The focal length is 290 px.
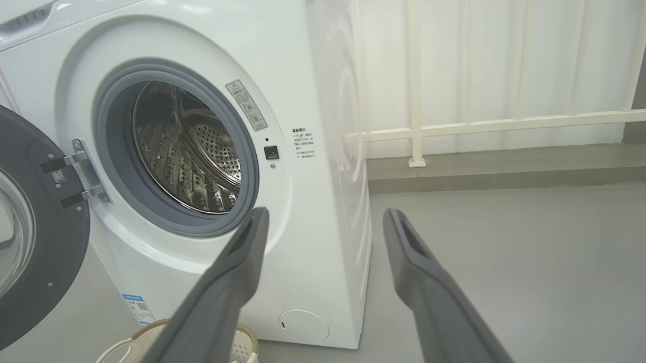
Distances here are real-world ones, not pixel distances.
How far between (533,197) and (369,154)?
619 millimetres

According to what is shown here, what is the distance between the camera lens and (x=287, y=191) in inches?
18.39

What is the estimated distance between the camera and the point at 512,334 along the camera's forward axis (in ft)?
1.910

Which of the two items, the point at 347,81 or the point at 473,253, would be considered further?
the point at 473,253

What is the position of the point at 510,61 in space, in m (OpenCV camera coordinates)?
(0.672, -0.432, 1.022)

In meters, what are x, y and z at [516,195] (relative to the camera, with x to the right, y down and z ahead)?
(0.684, 0.049, 1.035)

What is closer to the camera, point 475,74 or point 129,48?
point 129,48

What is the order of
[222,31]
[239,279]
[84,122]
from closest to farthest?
[239,279]
[222,31]
[84,122]

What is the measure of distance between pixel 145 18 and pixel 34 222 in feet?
1.274

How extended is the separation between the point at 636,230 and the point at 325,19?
100.0cm

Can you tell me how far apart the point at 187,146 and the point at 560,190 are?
122.6cm

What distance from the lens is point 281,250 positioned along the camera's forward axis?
0.502m

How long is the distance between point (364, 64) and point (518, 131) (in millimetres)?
686

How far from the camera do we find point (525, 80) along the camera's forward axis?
1019mm

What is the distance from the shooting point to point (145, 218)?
1.867ft

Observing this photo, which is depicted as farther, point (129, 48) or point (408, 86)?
point (408, 86)

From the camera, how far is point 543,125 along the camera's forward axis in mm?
1041

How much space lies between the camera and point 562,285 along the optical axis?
667mm

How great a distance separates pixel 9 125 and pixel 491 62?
1.312m

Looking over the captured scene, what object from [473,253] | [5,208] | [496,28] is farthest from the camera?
[496,28]

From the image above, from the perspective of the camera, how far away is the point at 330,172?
424 millimetres

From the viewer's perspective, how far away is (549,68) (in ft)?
3.308

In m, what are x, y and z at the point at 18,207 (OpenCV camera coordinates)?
(-0.490, 0.043, 0.436)
